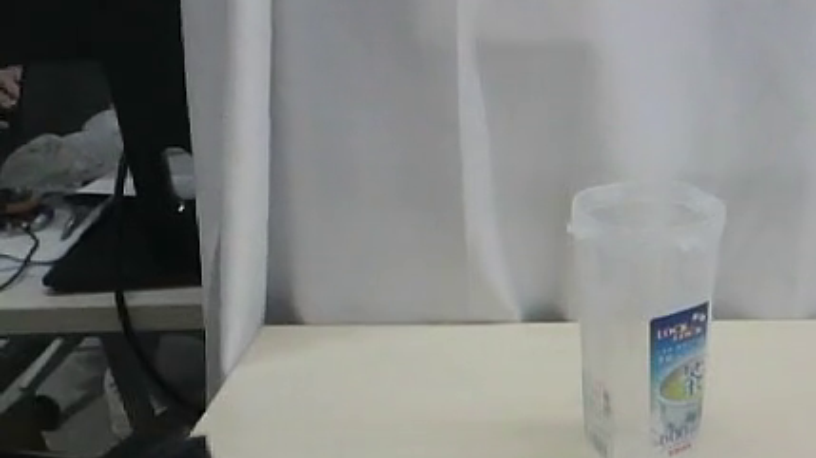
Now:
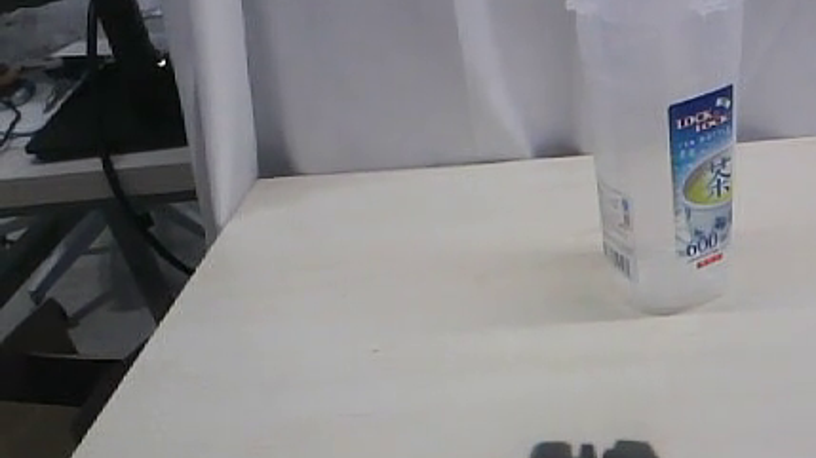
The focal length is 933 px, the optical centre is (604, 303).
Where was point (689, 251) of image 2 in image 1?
[662, 441]
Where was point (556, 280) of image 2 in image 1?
[538, 452]
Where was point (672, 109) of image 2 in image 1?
[653, 322]
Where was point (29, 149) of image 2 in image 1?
[46, 280]
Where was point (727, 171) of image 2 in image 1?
[700, 373]
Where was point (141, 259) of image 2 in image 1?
[134, 386]
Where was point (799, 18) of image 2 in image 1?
[771, 217]
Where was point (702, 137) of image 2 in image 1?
[679, 345]
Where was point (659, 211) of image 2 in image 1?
[636, 406]
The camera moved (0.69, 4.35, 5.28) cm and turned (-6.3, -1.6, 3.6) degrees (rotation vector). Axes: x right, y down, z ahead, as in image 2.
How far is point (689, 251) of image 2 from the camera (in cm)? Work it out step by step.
Same point in image 1: (662, 441)
Lens distortion: small
With the camera's turn undone = (662, 441) rotated by (6.3, 1.6, -3.6) degrees = (693, 333)
Shift in y = 333 - 251 = 82 px
Pixels from centre = 333 - 303 = 30 px
Depth = (focal length * move down - pixels from centre * move ahead) / shift = (933 * 4.35 - 30 * 5.28) / 82 = (4058.55 - 158.4) / 82 = 3900.15 / 82 = 47.6 cm
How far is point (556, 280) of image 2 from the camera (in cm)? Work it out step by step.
Same point in image 1: (538, 452)
Lens distortion: small
With the camera's turn undone = (538, 452) rotated by (6.3, 1.6, -3.6) degrees = (571, 351)
Shift in y = 351 - 280 = 71 px
Pixels from centre = 351 - 303 = 48 px
Depth = (focal length * move down - pixels from centre * move ahead) / shift = (933 * 4.35 - 48 * 5.28) / 71 = (4058.55 - 253.44) / 71 = 3805.11 / 71 = 53.6 cm
